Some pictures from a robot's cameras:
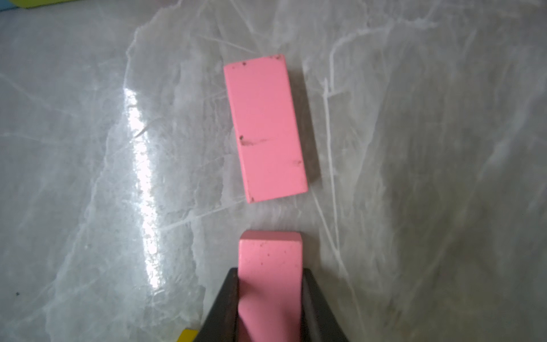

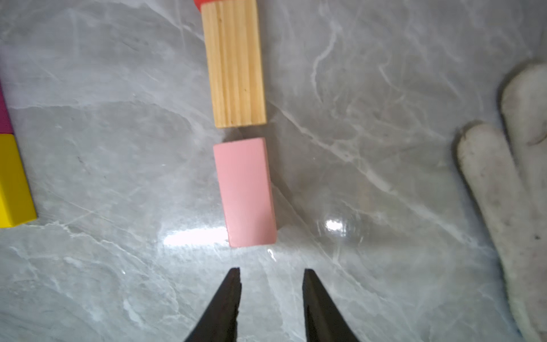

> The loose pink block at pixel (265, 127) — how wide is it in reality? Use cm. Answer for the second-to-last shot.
around 2.8 centimeters
